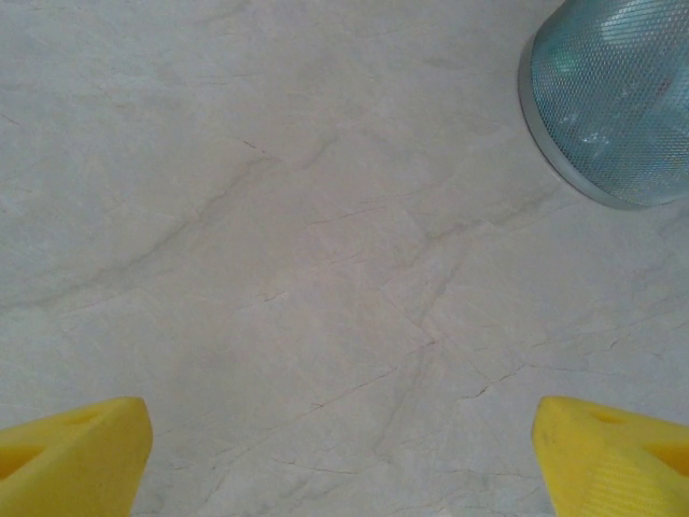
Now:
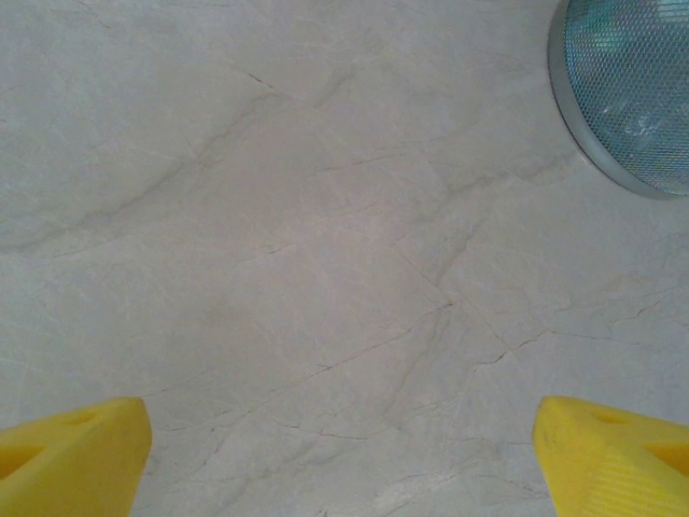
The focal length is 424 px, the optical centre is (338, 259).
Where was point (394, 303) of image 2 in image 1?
[380, 343]
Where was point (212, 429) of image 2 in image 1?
[213, 467]
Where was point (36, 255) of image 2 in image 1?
[54, 309]
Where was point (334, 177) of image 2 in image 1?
[322, 229]
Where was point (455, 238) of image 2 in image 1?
[435, 281]
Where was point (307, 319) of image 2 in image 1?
[300, 360]
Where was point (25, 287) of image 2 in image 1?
[44, 338]
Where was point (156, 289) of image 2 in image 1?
[162, 337]
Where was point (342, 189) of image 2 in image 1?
[330, 240]
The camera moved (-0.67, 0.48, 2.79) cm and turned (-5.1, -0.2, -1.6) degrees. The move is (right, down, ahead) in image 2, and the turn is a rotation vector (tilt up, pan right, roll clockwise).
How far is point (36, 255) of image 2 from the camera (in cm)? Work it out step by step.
In image 1: (54, 309)
Lens distortion: small
Without the rotation = (54, 309) rotated by (5.1, 0.2, 1.6) degrees = (57, 263)
Disparity in x = 57 - 36 = 21 px
Pixels from centre = 57 - 338 = -281 px
Depth = (focal length * move right - pixels from centre * move ahead) / disparity = (424 * (-0.67) - (-281) * 2.79) / 21 = (-284.08 - (-783.99)) / 21 = 499.91 / 21 = 23.8 cm
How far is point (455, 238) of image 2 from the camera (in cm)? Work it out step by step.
In image 1: (435, 281)
Lens distortion: small
Without the rotation = (435, 281) rotated by (5.1, 0.2, 1.6) degrees = (436, 246)
Disparity in x = 436 - 455 = -19 px
Pixels from centre = 436 - 338 = 98 px
Depth = (focal length * move right - pixels from centre * move ahead) / disparity = (424 * (-0.67) - 98 * 2.79) / (-19) = (-284.08 - 273.42) / (-19) = -557.5 / (-19) = 29.3 cm
